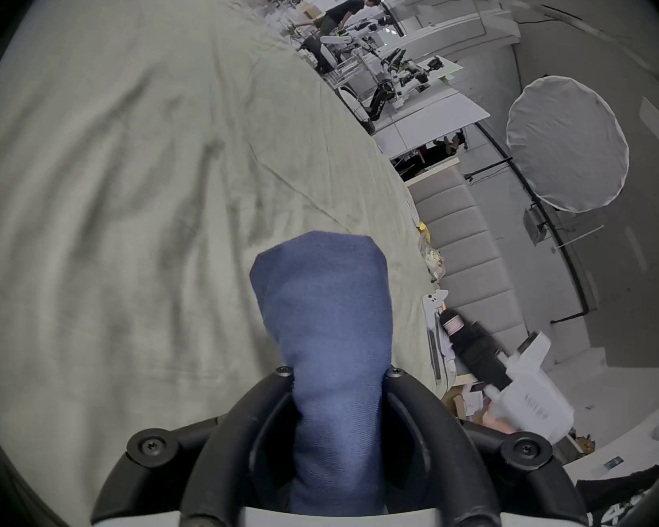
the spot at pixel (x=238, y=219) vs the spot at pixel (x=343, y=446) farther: spot at pixel (x=238, y=219)
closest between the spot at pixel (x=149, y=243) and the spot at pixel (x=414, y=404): spot at pixel (x=414, y=404)
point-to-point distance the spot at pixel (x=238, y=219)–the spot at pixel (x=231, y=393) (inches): 6
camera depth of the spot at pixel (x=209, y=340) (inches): 5
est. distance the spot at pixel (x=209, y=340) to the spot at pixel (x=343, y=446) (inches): 4
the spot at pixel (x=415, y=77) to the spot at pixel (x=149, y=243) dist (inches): 115
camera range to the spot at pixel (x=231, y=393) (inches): 5
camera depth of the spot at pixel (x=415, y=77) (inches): 73
